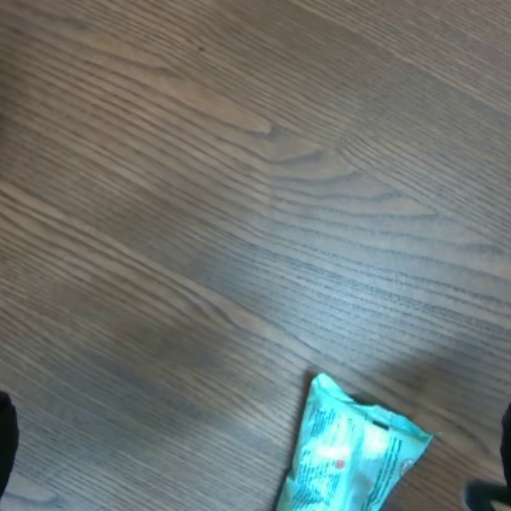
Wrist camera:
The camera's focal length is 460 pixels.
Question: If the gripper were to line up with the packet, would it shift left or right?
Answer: right

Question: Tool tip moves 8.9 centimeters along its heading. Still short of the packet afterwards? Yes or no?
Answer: yes

